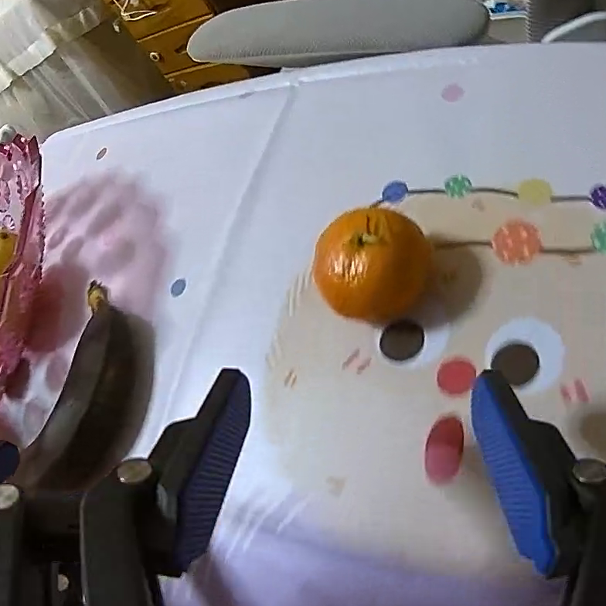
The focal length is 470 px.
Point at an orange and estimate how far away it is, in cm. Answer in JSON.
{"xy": [373, 257], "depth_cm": 16.4}
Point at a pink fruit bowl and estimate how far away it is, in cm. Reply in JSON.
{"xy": [0, 195], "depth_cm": 31.3}
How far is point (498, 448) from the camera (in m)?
0.097
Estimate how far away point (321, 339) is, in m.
0.196
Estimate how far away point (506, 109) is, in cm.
22.6
